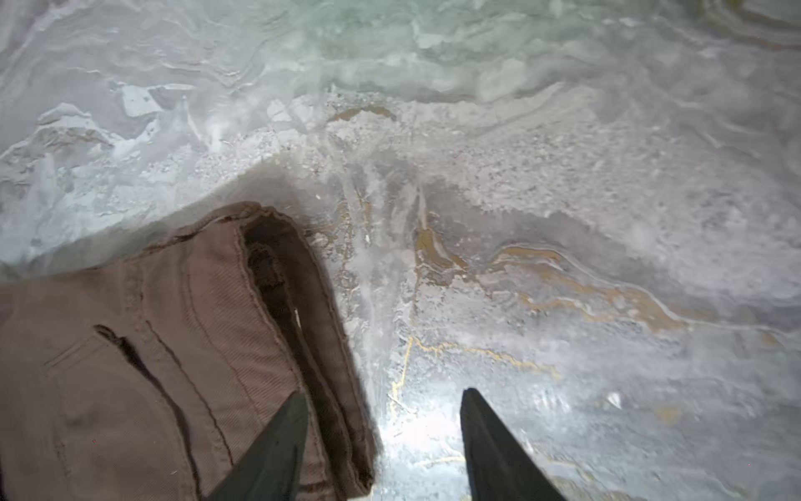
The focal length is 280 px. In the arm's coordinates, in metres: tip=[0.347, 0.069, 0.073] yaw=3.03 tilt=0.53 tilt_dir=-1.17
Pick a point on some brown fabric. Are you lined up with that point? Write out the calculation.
Brown fabric: at (159, 350)
Spot straight below the gripper: (409, 344)
Error right in the image ~ -0.144 m
Error up in the image ~ -0.007 m
Image right, in the arm's axes = (cos(yaw), sin(yaw)) = (cos(3.03), sin(3.03)) = (-0.994, 0.111)
Image up, in the arm's axes = (-sin(yaw), cos(yaw)) = (-0.111, -0.994)
Move = error right * image right + error up * image up = -0.144 * (-0.994, 0.111) + (-0.007) * (-0.111, -0.994) = (0.144, -0.009) m
Goal = tip + move = (0.347, 0.069) + (0.144, -0.009) = (0.491, 0.060) m
Distance to move = sqrt(0.144**2 + (-0.009)**2) = 0.144 m
Lined up (within 0.02 m)? 0.144 >= 0.02, so no
